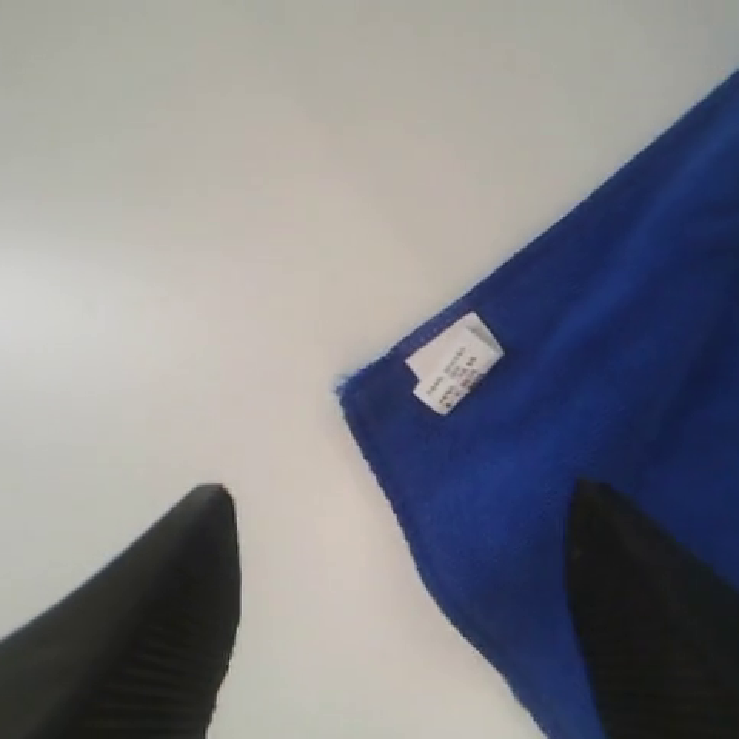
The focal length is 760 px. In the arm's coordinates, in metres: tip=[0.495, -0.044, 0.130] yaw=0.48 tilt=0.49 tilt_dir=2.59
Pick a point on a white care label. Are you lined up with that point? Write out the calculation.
White care label: pixel (448, 368)
Spot straight below the gripper: (506, 455)
Gap right in the image ≈ -0.020 m
Gap up in the image ≈ 0.029 m
Image right, in the arm's axes = (cos(yaw), sin(yaw)) = (cos(0.48), sin(0.48)) = (0.887, 0.462)
Image up, in the arm's axes = (-sin(yaw), cos(yaw)) = (-0.462, 0.887)
Move = gap right × image right + gap up × image up = -0.020 × (0.887, 0.462) + 0.029 × (-0.462, 0.887) = (-0.031, 0.016) m
Target = tip + move = (0.495, -0.044) + (-0.031, 0.016) = (0.464, -0.028) m
Length of the move = √((-0.031)² + 0.016²) = 0.035 m
Lined up (within 0.02 m)? 0.035 ≥ 0.02, so no
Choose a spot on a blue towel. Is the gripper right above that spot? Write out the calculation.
Blue towel: pixel (688, 330)
Spot straight below the gripper: (506, 455)
Gap right in the image ≈ 0.058 m
Gap up in the image ≈ 0.041 m
Image right, in the arm's axes = (cos(yaw), sin(yaw)) = (cos(0.48), sin(0.48)) = (0.887, 0.462)
Image up, in the arm's axes = (-sin(yaw), cos(yaw)) = (-0.462, 0.887)
Move = gap right × image right + gap up × image up = 0.058 × (0.887, 0.462) + 0.041 × (-0.462, 0.887) = (0.033, 0.063) m
Target = tip + move = (0.495, -0.044) + (0.033, 0.063) = (0.528, 0.019) m
Length of the move = √(0.033² + 0.063²) = 0.071 m
Lined up (within 0.02 m)? 0.071 ≥ 0.02, so no
